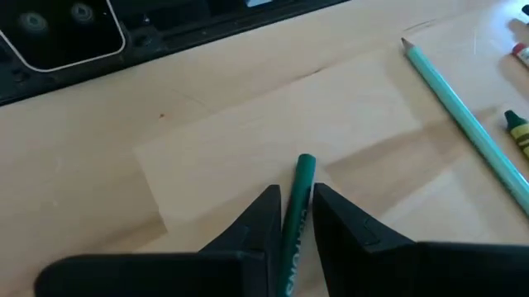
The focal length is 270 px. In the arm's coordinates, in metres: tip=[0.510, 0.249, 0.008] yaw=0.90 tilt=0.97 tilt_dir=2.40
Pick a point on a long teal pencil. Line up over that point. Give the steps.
Long teal pencil: pixel (462, 115)
Going straight down, the gripper lands at: (293, 195)
Offset right in the image ≈ 0.092 m
Offset up in the image ≈ 0.047 m
Image right, in the arm's axes = (cos(yaw), sin(yaw)) = (cos(0.90), sin(0.90)) = (0.622, 0.783)
Image up, in the arm's axes = (-sin(yaw), cos(yaw)) = (-0.783, 0.622)
Move = offset right · image right + offset up · image up = 0.092 · (0.622, 0.783) + 0.047 · (-0.783, 0.622) = (0.020, 0.101) m
Goal = tip + move = (0.510, 0.249) + (0.020, 0.101) = (0.530, 0.350) m
Length of the move = √(0.020² + 0.101²) = 0.103 m
Lined up before the move (within 0.02 m)? 0.103 ≥ 0.02, so no
